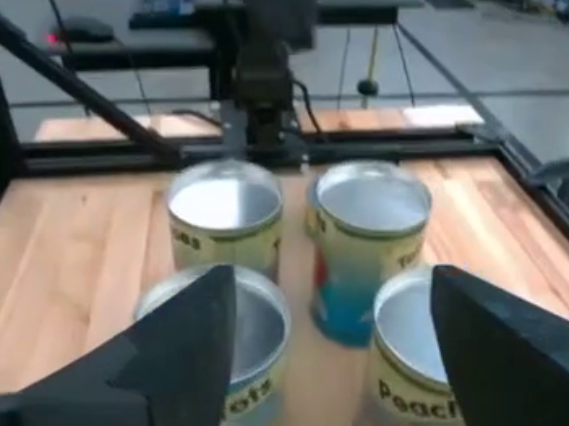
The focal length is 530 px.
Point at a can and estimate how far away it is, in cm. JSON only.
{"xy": [372, 198], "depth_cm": 31.0}
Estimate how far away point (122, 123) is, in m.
0.71
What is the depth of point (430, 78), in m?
3.28
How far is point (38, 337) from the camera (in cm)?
51.1
